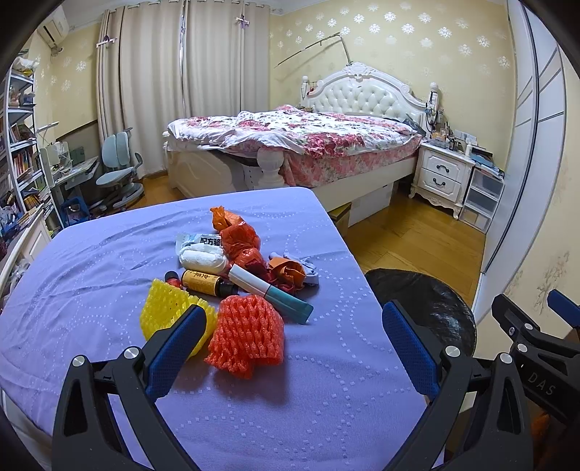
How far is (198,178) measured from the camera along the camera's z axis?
139.0 centimetres

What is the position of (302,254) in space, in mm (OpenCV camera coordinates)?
(15, 14, 308)

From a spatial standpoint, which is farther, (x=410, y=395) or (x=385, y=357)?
(x=385, y=357)

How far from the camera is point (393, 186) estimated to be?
1.637 m

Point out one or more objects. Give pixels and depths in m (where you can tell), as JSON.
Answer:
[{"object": "teal-capped tube", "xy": [270, 288], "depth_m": 0.221}, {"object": "yellow foam net", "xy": [167, 313]}, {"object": "orange foam net", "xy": [247, 335]}, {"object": "white wrapper", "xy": [201, 254], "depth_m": 0.260}, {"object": "small brown bottle", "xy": [203, 282], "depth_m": 0.240}, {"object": "desk chair", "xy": [118, 174], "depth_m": 1.659}]

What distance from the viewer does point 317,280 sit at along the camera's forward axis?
0.839 feet

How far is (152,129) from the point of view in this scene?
6.815 ft

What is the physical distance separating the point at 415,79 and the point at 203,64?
8.386 feet

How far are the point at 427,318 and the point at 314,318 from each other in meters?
0.347

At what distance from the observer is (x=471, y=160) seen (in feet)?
4.339

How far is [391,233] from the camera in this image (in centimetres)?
140.0

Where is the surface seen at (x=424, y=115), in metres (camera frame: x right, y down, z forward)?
(1.332, -1.288, 1.661)

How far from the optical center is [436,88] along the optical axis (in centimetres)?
142.0

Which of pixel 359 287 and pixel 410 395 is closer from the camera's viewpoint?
pixel 410 395

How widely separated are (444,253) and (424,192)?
0.772 meters

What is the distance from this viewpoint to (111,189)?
6.335 ft

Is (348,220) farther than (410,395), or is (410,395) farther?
(348,220)

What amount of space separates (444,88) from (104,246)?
8.749 ft
